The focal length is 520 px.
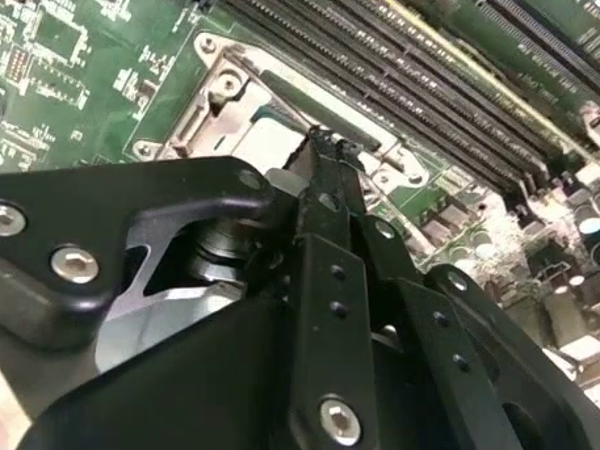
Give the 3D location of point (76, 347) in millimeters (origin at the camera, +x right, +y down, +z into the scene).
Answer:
(-30, 17, 71)

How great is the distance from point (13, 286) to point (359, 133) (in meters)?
0.147

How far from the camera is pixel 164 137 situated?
0.666 feet

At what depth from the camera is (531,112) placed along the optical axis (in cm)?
14.5

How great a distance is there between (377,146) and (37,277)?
0.492 ft

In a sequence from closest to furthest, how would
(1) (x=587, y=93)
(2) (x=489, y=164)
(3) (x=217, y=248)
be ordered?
(3) (x=217, y=248)
(1) (x=587, y=93)
(2) (x=489, y=164)

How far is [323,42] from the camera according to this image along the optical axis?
0.168 m

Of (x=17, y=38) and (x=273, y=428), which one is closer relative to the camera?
(x=273, y=428)

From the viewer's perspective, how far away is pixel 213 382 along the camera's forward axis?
69 millimetres

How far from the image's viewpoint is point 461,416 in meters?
0.072

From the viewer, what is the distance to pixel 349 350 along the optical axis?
0.076m

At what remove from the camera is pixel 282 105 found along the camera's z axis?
0.600ft

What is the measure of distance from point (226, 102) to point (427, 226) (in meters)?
0.096

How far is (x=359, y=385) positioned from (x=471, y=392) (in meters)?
0.019

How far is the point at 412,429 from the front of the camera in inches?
3.00

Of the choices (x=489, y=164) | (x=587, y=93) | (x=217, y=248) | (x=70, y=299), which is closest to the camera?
(x=70, y=299)

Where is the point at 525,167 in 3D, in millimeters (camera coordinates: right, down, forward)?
(83, -21, 192)

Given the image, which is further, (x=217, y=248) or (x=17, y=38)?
(x=17, y=38)

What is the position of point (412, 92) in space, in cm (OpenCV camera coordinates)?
(3.9, -4.6, 17.7)

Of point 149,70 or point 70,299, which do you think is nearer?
point 70,299

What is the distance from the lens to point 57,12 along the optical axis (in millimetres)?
170

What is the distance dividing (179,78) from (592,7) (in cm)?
13.6

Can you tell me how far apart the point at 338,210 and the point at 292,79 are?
7.7 centimetres
